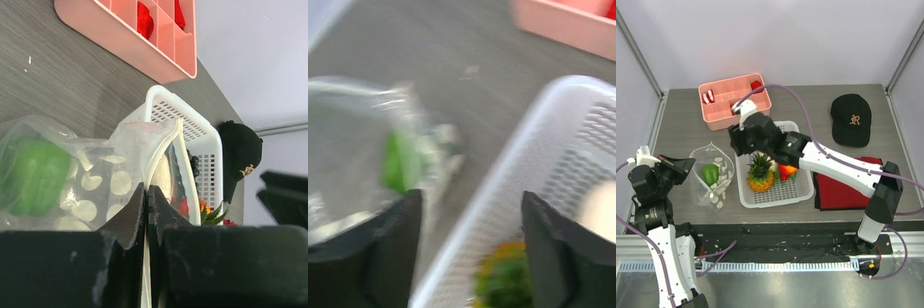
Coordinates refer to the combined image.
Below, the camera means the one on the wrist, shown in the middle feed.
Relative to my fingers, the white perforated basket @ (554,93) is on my right.
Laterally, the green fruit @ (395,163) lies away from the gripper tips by 9.7 cm left.
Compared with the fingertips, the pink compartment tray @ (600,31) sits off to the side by 14.8 cm right.
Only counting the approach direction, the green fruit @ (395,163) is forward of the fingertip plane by 15.1 cm.
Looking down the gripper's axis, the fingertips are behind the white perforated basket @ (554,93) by 17.1 cm.
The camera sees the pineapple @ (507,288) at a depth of 28.5 cm.
